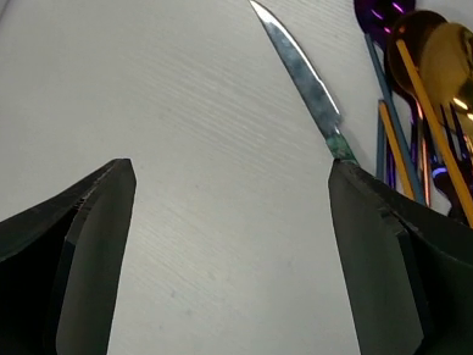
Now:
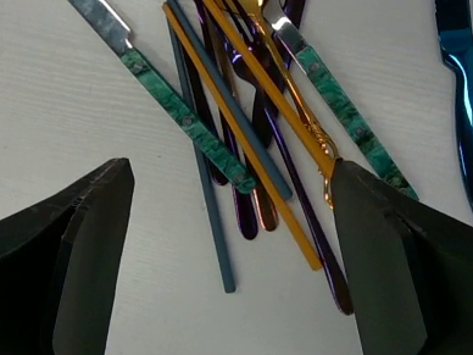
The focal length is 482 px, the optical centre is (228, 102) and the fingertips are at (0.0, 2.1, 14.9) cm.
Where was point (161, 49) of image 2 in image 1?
[365, 141]
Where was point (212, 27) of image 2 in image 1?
[423, 134]
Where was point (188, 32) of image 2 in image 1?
[397, 132]
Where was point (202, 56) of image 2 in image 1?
[405, 157]
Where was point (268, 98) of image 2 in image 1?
[463, 214]
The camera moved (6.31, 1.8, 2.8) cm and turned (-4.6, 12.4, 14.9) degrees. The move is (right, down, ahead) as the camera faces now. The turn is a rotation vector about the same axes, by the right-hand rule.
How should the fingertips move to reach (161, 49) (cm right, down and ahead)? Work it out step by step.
Match in image 1: (365, 141)
Lens distortion: small
Corrected for the turn = (365, 141) rotated by (4.6, -12.4, -14.9) degrees = (258, 80)
Disparity in x = 258 - 161 = 97 px
Pixels from centre = 258 - 228 = 30 px
Depth = (focal length * move right - pixels from centre * move ahead) / disparity = (482 * 6.31 - 30 * 2.8) / 97 = (3041.42 - 84) / 97 = 2957.42 / 97 = 30.5 cm
Right of the camera = (x - centre x) * depth / focal length = (161 - 228) * 30.5 / 482 = -4.2 cm
Down from the camera = (y - centre y) * depth / focal length = (49 - 102) * 30.5 / 482 = -3.4 cm
Offset = (right, down, depth) - fingertips = (-4.2, -3.4, 30.5) - (0.0, 2.1, 14.9) = (-4.2, -5.5, 15.6) cm
Between the fingers? no
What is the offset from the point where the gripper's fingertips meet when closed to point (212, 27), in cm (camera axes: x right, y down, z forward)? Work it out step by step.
Match in image 1: (423, 134)
Lens distortion: small
Corrected for the turn = (423, 134) rotated by (4.6, -12.4, -14.9) degrees = (308, 60)
Disparity in x = 308 - 212 = 96 px
Pixels from centre = 308 - 228 = 80 px
Depth = (focal length * move right - pixels from centre * move ahead) / disparity = (482 * 6.31 - 80 * 2.8) / 96 = (3041.42 - 224) / 96 = 2817.42 / 96 = 29.3 cm
Right of the camera = (x - centre x) * depth / focal length = (212 - 228) * 29.3 / 482 = -1.0 cm
Down from the camera = (y - centre y) * depth / focal length = (27 - 102) * 29.3 / 482 = -4.6 cm
Offset = (right, down, depth) - fingertips = (-1.0, -4.6, 29.3) - (0.0, 2.1, 14.9) = (-1.0, -6.7, 14.4) cm
Between the fingers? no
